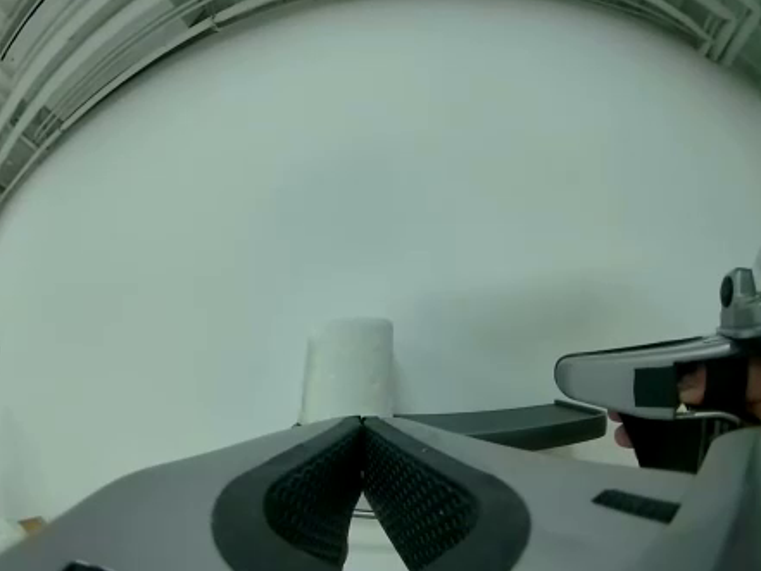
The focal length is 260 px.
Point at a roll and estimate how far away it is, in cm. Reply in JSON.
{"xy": [347, 366], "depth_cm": 21.6}
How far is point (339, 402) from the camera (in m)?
0.21
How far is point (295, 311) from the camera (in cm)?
36.1
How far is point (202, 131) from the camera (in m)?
0.57
